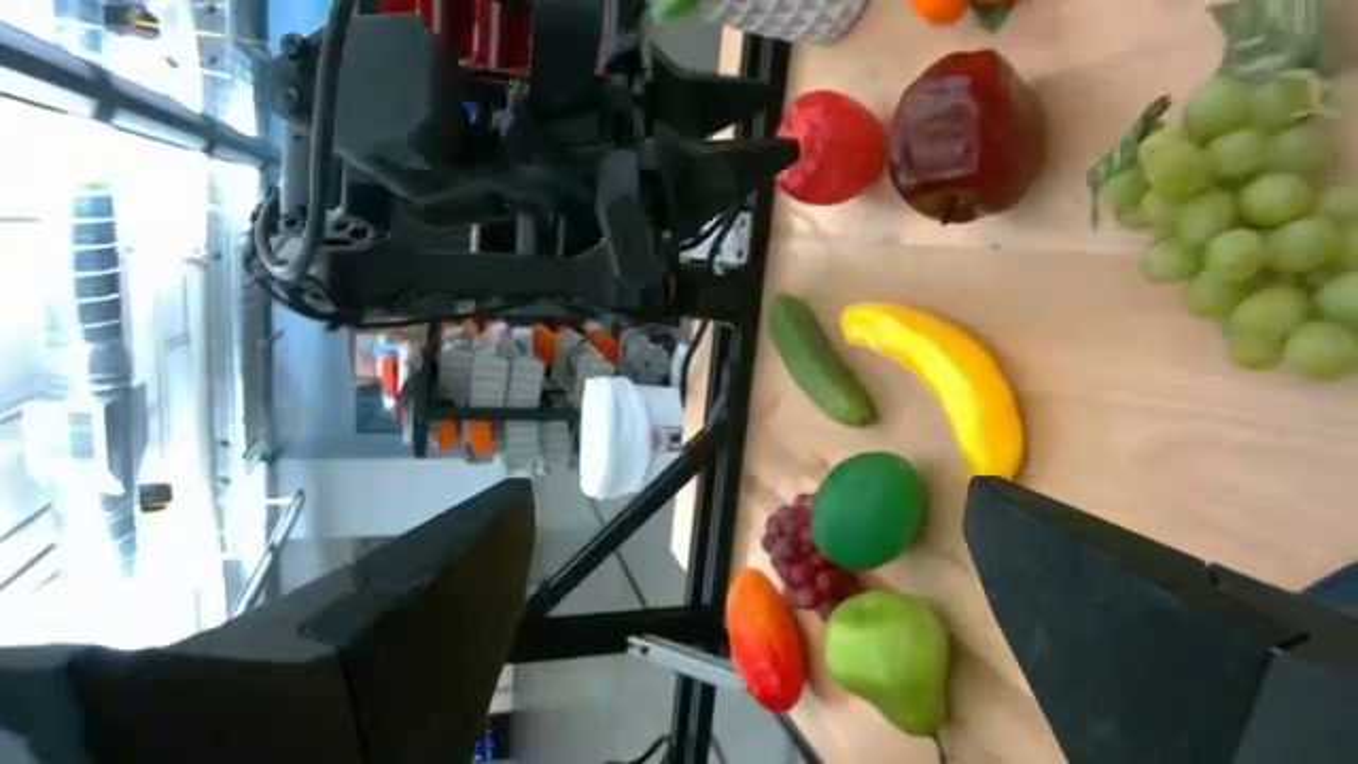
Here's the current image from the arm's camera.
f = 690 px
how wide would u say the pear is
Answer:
~0.070 metres
